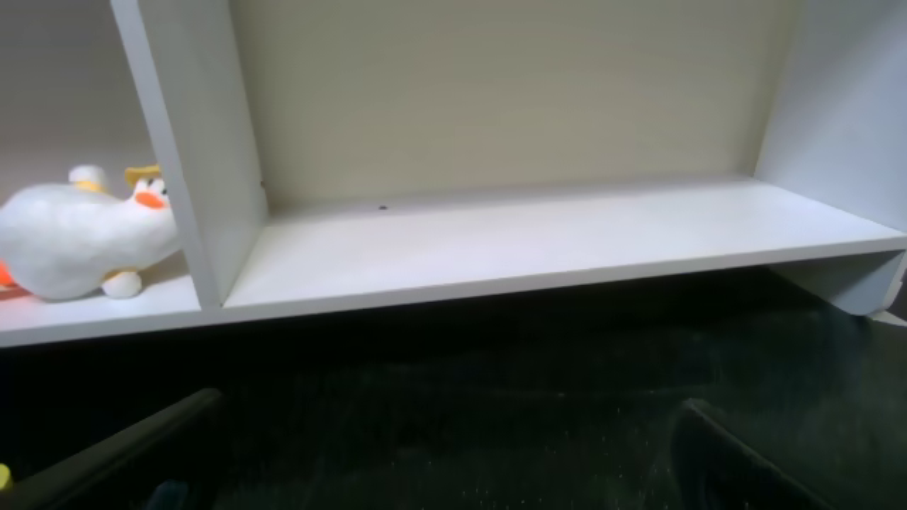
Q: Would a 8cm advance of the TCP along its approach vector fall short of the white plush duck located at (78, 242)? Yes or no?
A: yes
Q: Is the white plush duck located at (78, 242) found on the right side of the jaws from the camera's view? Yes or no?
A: no
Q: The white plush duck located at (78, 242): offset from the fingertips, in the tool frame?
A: left by 23.4cm / down by 5.2cm / forward by 17.8cm
